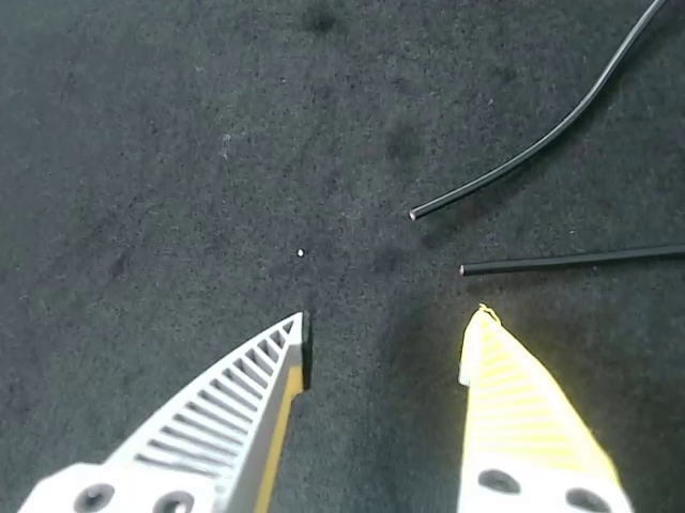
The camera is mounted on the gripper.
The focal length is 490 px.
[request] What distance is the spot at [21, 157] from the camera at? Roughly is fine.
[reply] Roughly 21 cm.
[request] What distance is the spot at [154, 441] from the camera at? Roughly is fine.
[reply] Roughly 9 cm.
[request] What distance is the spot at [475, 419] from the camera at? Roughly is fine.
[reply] Roughly 9 cm.
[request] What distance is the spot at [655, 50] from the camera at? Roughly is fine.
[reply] Roughly 15 cm.
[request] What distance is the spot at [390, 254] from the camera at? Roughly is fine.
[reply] Roughly 16 cm.
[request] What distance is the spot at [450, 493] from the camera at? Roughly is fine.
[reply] Roughly 14 cm.
